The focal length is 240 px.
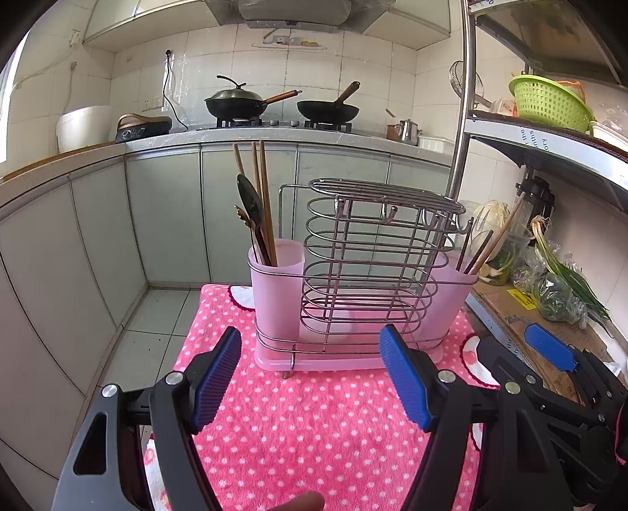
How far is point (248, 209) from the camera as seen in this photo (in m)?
0.230

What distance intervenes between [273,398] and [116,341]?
36.77 inches

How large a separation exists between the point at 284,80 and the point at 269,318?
4.787 feet

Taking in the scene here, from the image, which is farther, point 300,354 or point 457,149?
point 457,149

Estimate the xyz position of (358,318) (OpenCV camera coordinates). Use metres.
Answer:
(0.069, 0.096, 0.363)

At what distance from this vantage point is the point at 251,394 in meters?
0.263

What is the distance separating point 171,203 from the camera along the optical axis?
914mm

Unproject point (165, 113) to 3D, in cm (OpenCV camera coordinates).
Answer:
(-92.7, -90.8, 114.0)

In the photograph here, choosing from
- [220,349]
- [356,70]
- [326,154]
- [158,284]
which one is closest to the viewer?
[220,349]

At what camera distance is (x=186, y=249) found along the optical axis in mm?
1029

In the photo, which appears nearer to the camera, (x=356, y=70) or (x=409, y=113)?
(x=356, y=70)

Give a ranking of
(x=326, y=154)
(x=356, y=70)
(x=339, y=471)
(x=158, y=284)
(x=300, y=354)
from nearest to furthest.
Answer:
(x=339, y=471), (x=300, y=354), (x=326, y=154), (x=158, y=284), (x=356, y=70)

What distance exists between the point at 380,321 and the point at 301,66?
1.495 m

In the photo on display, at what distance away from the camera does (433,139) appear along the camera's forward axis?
1028 mm

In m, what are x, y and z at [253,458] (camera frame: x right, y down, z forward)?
(-0.065, 0.216, 0.188)

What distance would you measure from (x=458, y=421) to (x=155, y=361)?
3.357 feet

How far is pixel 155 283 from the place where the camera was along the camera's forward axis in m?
1.093

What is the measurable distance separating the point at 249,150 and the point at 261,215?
76.1 centimetres

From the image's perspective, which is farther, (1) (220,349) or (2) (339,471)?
(2) (339,471)

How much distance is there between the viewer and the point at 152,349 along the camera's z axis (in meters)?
0.786

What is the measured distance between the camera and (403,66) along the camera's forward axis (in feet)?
3.893

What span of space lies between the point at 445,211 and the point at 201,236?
3.364 feet

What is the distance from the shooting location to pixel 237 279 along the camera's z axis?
1.147 m
